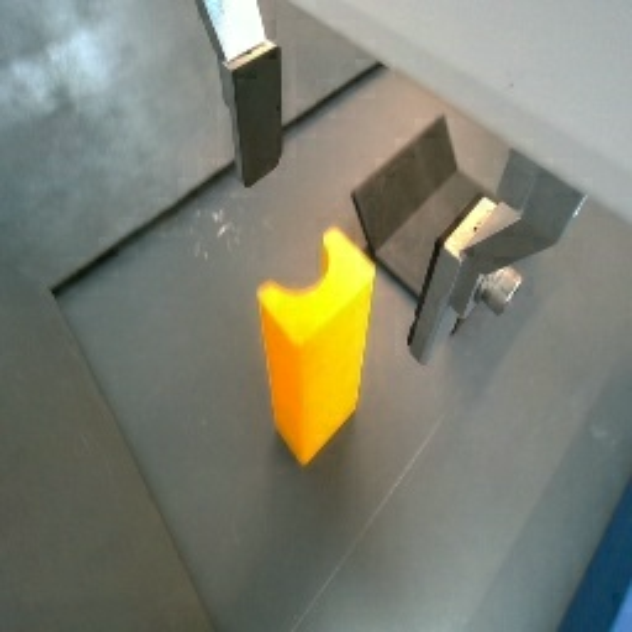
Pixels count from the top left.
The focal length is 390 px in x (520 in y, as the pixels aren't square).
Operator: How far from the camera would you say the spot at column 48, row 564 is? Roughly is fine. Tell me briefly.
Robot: Roughly 0.16 m.
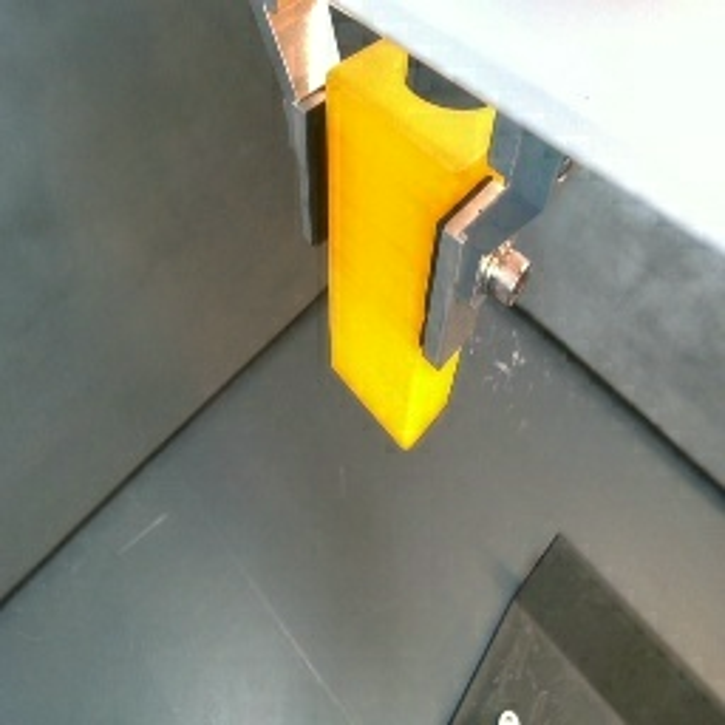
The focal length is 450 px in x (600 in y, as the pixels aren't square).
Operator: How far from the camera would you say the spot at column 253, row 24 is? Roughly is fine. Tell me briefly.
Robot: Roughly 0.30 m.
